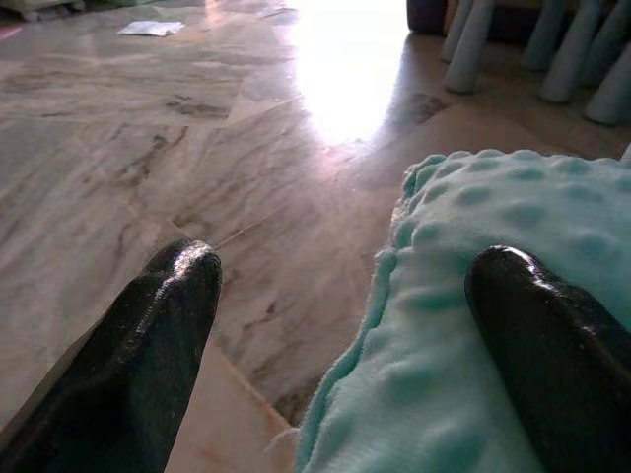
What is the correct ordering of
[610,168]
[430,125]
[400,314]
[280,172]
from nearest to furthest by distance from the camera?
[400,314] < [610,168] < [280,172] < [430,125]

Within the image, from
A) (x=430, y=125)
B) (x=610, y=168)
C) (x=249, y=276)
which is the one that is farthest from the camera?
(x=430, y=125)

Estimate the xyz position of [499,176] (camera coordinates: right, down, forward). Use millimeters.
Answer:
(61, -21, 134)

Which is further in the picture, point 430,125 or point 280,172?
point 430,125

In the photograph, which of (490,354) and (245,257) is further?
(245,257)

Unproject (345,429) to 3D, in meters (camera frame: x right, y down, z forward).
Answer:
(0.006, 0.045, 0.094)

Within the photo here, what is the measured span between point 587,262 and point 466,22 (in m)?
1.16

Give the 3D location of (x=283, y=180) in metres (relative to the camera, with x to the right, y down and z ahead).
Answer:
(-0.073, -0.116, 0.794)

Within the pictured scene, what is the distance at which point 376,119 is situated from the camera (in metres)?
0.99

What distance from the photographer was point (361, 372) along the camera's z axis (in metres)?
0.11

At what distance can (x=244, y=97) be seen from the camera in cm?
107.4

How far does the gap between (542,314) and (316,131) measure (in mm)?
910

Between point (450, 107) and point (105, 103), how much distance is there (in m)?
0.90

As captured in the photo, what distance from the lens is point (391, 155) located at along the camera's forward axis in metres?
0.87

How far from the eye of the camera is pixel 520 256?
93 millimetres

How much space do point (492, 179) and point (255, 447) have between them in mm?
396

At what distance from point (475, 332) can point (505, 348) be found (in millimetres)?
16

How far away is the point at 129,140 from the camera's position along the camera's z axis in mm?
888

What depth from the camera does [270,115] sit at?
996mm

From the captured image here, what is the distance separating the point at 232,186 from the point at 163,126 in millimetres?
309

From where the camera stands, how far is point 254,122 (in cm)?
96.8

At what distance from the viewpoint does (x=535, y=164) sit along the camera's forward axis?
0.14 metres

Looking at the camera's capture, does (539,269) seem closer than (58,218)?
Yes
